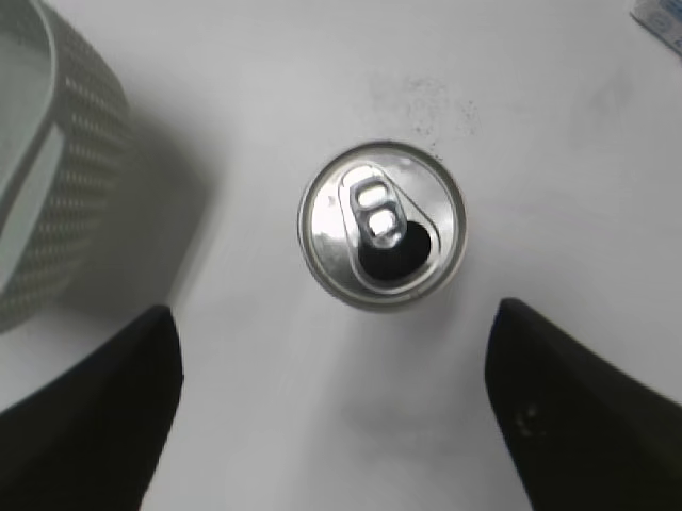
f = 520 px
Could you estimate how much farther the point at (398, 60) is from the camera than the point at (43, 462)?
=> 23.8 centimeters
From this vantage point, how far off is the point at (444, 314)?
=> 30.3 centimeters
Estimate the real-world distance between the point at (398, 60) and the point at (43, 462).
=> 28.0 centimeters
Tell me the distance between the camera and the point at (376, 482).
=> 30.6 centimeters
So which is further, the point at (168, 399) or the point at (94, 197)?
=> The point at (94, 197)
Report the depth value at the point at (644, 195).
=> 29.8 centimeters
